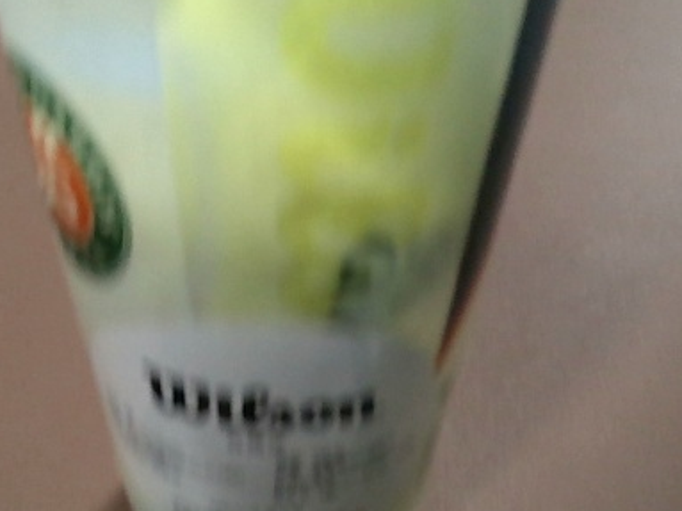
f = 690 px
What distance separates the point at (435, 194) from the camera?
approximately 9.0 cm
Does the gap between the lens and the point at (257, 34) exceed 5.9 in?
no
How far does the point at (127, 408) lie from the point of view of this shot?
approximately 11.4 cm
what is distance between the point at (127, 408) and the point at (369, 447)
approximately 4.2 cm
